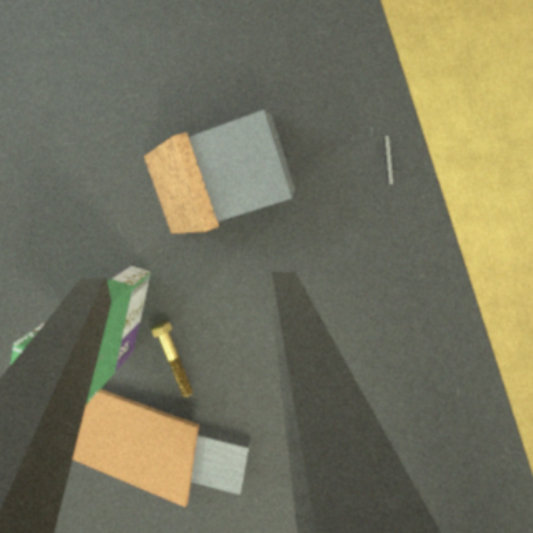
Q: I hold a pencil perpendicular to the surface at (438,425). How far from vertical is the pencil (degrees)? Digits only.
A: 0
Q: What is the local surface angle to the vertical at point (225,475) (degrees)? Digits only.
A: 90
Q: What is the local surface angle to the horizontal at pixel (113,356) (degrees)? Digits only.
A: 90
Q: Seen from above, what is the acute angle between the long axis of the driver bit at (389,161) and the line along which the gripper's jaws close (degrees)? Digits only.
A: 83
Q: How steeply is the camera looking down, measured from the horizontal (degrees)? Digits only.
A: 73
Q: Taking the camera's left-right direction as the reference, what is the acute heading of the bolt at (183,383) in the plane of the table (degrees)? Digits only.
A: 70
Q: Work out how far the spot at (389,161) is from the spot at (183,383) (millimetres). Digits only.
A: 241
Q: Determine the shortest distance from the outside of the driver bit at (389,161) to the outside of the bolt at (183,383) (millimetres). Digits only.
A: 203
